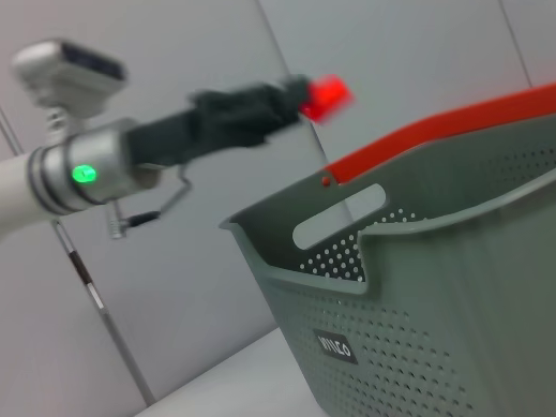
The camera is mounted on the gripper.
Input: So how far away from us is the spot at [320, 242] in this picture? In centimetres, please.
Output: The depth is 63.3 cm.
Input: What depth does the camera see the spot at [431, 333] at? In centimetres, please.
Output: 32.6 cm, roughly.
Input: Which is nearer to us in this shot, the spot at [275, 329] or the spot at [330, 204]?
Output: Should be the spot at [330, 204].
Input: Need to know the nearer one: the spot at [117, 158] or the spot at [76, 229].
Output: The spot at [117, 158] is closer to the camera.
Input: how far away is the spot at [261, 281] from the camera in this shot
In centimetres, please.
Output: Somewhere near 51.7 cm.
